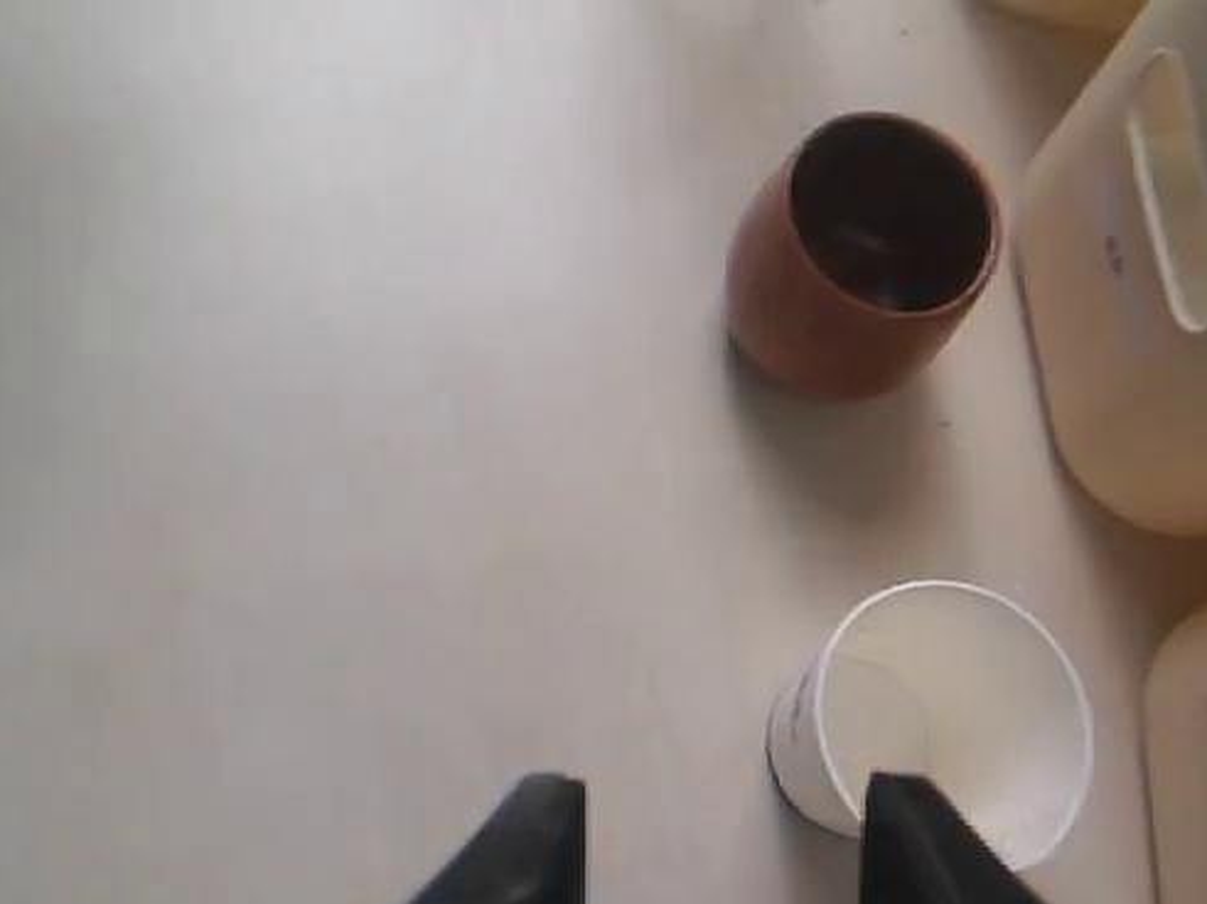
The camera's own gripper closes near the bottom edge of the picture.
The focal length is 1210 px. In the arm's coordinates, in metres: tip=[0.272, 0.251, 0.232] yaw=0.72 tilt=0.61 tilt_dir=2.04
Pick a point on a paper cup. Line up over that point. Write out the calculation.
Paper cup: pixel (947, 723)
Going straight down, the gripper lands at: (571, 829)
Offset right in the picture ~ 0.110 m
Offset up in the picture ~ 0.033 m
Picture right, in the arm's axes = (cos(yaw), sin(yaw)) = (cos(0.72), sin(0.72)) = (0.752, 0.659)
Picture up, in the arm's axes = (-sin(yaw), cos(yaw)) = (-0.659, 0.752)
Move = offset right * picture right + offset up * picture up = 0.110 * (0.752, 0.659) + 0.033 * (-0.659, 0.752) = (0.061, 0.097) m
Goal = tip + move = (0.272, 0.251) + (0.061, 0.097) = (0.333, 0.348) m
Distance to move = sqrt(0.061**2 + 0.097**2) = 0.115 m
Lined up before moving (within 0.02 m)? 0.115 >= 0.02, so no
